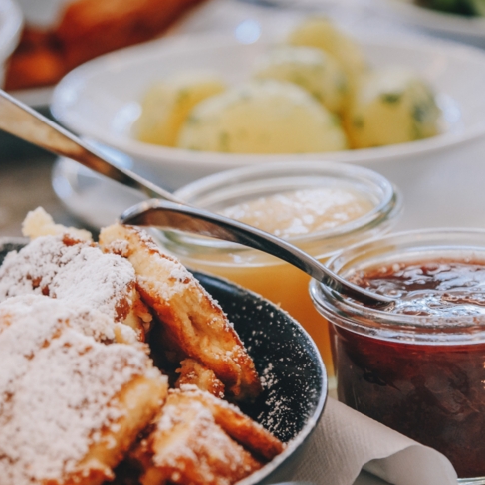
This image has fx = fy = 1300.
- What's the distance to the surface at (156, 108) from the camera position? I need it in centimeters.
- 53.6 cm
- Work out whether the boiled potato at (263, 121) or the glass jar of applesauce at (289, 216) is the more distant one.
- the boiled potato
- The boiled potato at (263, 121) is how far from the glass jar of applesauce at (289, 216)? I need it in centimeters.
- 8.9 cm
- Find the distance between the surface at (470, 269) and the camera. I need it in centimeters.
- 35.6 cm
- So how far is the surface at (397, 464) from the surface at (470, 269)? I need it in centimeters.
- 6.5 cm
